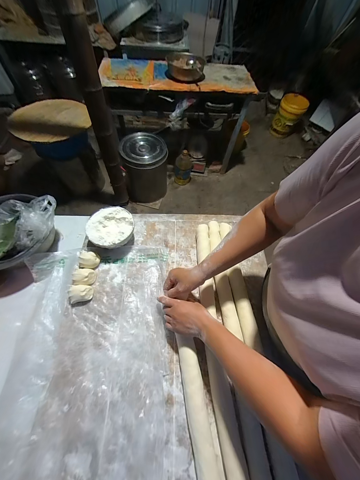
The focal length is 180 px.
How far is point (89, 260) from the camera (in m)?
0.536
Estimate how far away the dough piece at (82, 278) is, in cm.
52.9
